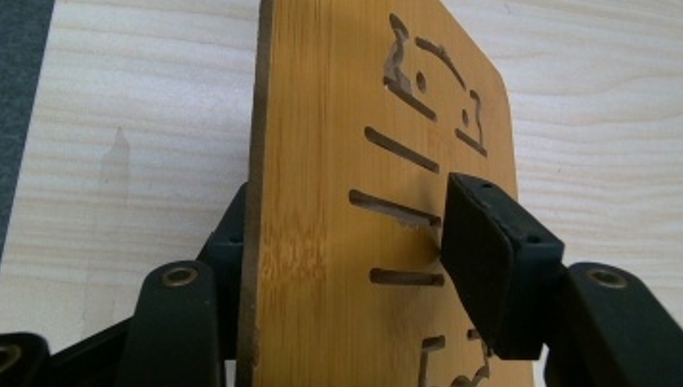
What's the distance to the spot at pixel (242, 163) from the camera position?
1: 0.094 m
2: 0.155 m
2
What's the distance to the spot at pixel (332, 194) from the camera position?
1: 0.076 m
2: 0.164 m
1
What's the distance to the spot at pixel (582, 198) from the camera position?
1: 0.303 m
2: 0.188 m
2
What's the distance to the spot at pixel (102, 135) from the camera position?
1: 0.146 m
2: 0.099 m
1
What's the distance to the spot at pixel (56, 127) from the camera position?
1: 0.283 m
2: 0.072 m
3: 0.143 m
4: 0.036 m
3
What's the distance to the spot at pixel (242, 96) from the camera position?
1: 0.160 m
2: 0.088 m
1
